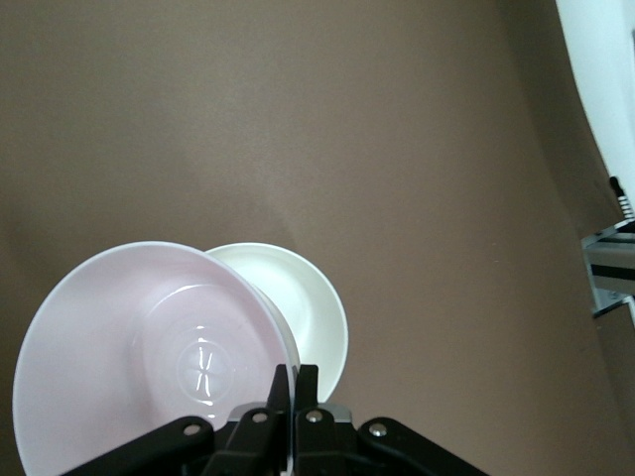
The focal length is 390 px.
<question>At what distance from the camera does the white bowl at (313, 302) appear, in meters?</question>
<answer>0.258</answer>
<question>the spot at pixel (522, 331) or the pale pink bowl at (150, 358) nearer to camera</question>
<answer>pale pink bowl at (150, 358)</answer>
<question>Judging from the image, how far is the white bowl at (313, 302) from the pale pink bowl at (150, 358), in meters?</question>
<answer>0.108</answer>
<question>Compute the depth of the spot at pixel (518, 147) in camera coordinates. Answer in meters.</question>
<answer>0.311</answer>
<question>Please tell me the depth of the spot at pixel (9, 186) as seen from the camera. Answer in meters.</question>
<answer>0.231</answer>
